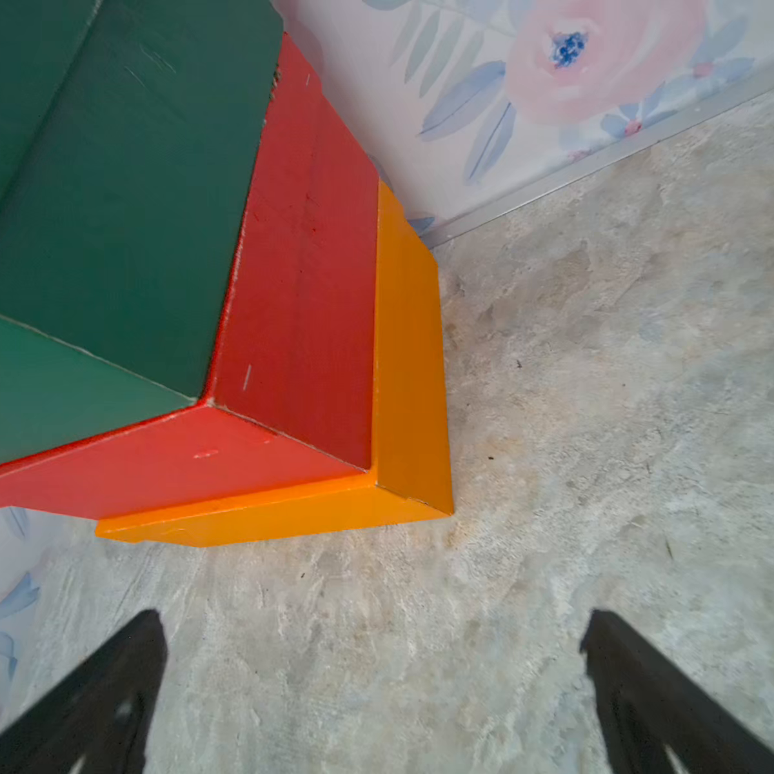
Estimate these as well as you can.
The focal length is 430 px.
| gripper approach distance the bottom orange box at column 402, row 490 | 0.165 meters. |
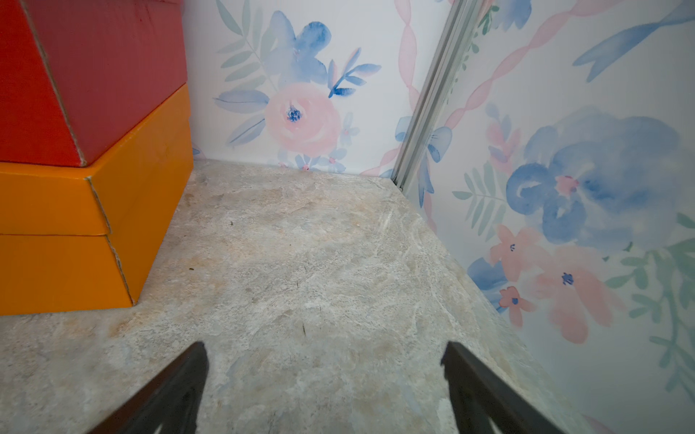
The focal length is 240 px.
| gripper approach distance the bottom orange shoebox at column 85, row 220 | 0.071 meters. |
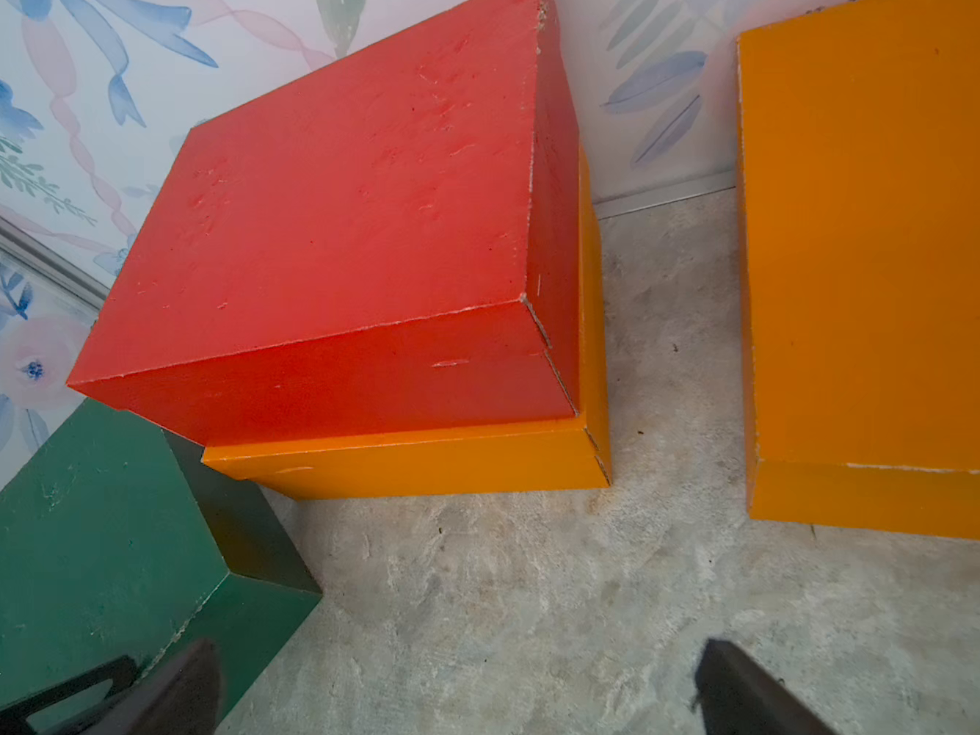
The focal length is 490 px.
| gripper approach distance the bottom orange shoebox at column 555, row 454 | 0.226 meters. |
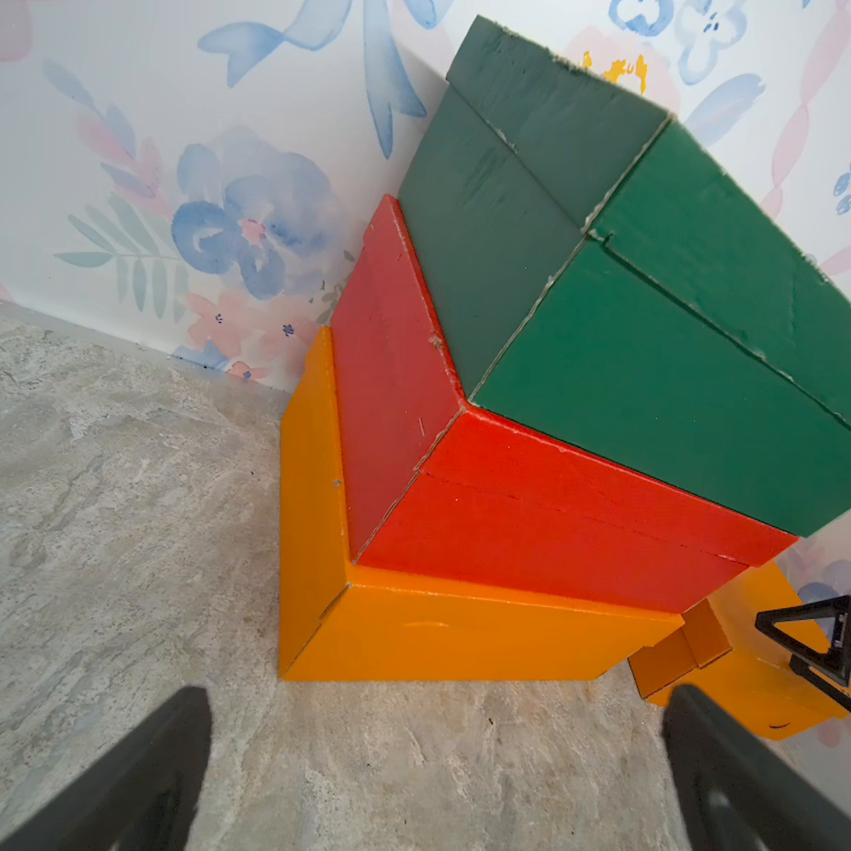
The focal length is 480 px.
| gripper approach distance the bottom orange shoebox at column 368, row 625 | 0.150 meters. |
